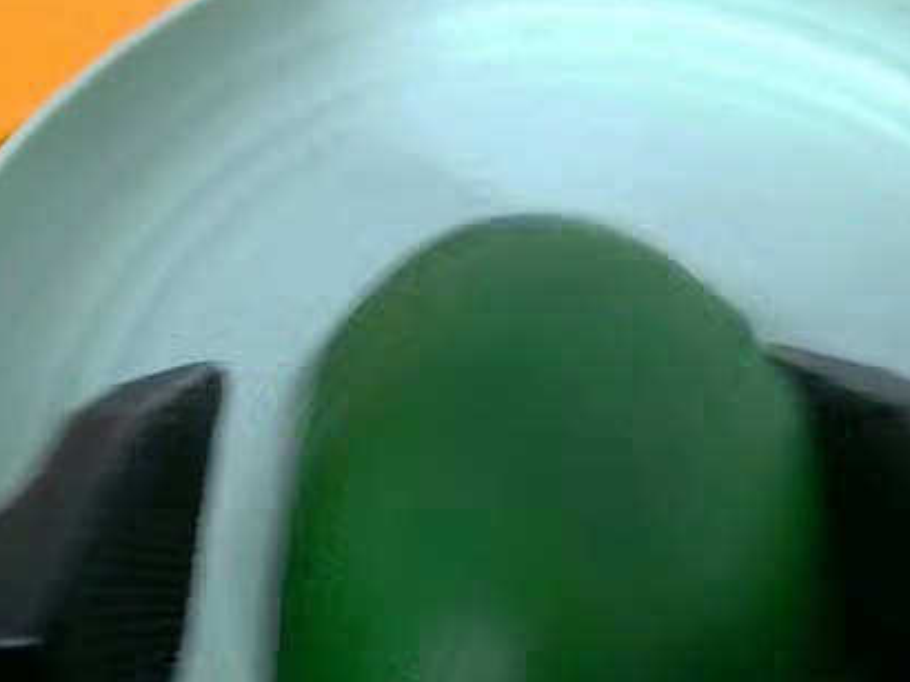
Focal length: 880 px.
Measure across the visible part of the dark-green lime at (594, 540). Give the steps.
True span ≈ 4.8 cm
Edge pixels: (289, 540), (822, 540)
Span in pixels = 822 - 289 = 533 px
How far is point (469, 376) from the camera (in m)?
0.08
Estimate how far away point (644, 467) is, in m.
0.07
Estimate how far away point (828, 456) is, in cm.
8.4
